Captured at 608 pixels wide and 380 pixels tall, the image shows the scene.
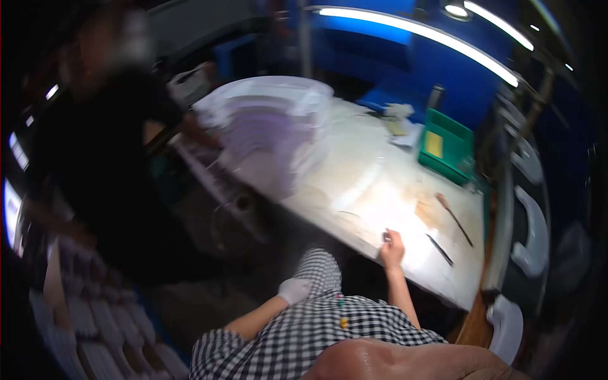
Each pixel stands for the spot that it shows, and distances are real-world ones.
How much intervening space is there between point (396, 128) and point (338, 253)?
1.278 metres

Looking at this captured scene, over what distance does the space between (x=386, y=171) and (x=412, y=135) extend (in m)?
0.271

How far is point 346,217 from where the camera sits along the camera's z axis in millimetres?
617

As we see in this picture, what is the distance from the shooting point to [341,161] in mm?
722

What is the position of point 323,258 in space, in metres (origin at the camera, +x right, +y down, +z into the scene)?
(0.058, 0.218, 0.626)

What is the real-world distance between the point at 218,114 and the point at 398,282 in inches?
27.09

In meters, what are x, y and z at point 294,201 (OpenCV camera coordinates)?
(-0.038, 0.029, 0.660)

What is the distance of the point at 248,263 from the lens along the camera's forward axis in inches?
51.05

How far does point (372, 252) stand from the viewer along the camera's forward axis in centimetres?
55.8

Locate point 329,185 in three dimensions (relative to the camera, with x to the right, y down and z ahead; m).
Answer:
(0.080, -0.026, 0.674)

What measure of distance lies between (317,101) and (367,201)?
1.184 feet

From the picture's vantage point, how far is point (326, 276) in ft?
1.940

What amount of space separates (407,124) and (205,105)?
2.811 ft

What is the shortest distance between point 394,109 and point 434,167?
410 millimetres

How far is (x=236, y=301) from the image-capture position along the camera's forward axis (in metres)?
1.176

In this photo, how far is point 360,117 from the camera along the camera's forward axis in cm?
87.7

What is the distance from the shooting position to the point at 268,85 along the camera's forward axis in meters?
0.572

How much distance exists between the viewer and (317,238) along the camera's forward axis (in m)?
1.542
